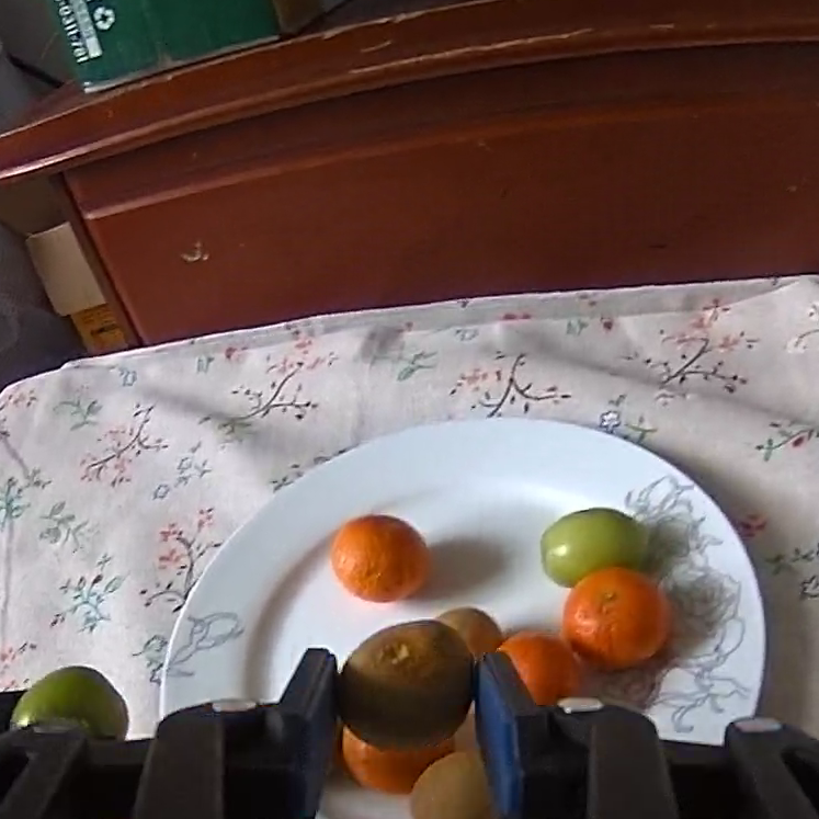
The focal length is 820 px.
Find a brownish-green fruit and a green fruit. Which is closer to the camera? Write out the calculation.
Brownish-green fruit: at (410, 678), depth: about 13.4 cm
Green fruit: at (592, 538), depth: about 26.0 cm
Compare the depths: 13.4 < 26.0
Answer: brownish-green fruit
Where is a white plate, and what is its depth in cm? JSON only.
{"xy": [482, 485], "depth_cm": 31.9}
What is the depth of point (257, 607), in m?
0.301
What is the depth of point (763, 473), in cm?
28.8
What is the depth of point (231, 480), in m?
0.370
